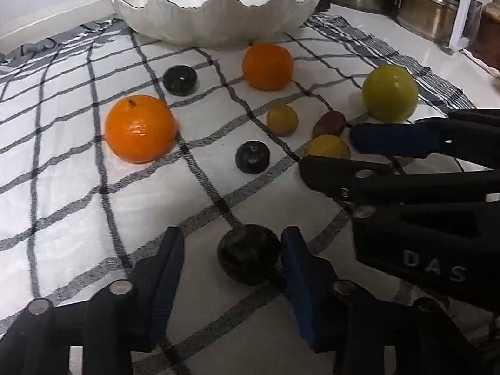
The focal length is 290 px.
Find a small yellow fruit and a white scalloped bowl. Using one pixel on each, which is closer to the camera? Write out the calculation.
Small yellow fruit: pixel (327, 145), depth: about 16.1 cm
White scalloped bowl: pixel (213, 7), depth: about 23.7 cm
Comparison: 16.1 < 23.7
Closer: small yellow fruit
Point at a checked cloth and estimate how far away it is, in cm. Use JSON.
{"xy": [9, 202], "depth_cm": 15.3}
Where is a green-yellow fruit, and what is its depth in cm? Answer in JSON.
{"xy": [389, 89], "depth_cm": 18.8}
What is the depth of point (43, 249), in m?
0.131
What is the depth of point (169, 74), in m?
0.228
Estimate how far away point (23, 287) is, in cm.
11.3
